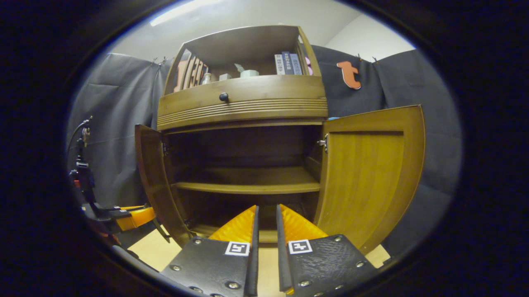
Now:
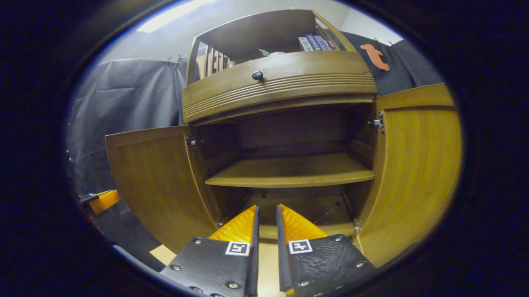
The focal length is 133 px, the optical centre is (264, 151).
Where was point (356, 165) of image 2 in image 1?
[307, 177]
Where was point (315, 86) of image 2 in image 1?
[270, 109]
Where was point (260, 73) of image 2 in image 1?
[226, 95]
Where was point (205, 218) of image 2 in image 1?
[174, 220]
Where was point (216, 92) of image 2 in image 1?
[188, 106]
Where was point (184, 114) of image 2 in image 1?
[158, 122]
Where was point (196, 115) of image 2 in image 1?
[169, 125]
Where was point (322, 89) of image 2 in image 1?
[276, 113]
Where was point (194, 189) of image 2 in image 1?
[167, 192]
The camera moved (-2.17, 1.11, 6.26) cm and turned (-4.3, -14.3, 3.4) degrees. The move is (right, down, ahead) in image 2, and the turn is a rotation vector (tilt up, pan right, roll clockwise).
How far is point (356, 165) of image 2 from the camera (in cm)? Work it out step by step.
In image 1: (307, 177)
Lens distortion: too large to triangulate
Depth by eye: about 37.4 cm
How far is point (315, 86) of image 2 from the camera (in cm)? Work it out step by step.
In image 1: (270, 109)
Lens distortion: too large to triangulate
Depth by eye: about 23.6 cm
